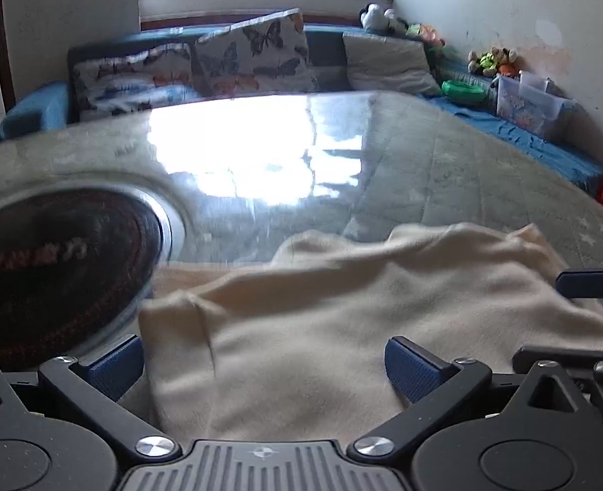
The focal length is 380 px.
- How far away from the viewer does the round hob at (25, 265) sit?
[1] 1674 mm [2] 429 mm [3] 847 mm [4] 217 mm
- 4
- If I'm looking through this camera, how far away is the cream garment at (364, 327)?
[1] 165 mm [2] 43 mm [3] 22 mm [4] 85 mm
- 1
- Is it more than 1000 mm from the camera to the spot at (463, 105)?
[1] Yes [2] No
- 1
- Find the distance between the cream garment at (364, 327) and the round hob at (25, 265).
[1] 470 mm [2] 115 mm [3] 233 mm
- 3
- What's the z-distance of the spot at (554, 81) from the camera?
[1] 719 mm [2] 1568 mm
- 2
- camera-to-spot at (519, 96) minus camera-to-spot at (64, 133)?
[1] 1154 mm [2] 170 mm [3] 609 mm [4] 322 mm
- 1
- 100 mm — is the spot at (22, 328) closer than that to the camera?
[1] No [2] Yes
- 1
